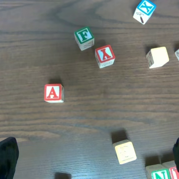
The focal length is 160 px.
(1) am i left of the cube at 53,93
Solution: No
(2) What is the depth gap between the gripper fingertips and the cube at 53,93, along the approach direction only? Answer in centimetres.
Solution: 18.4
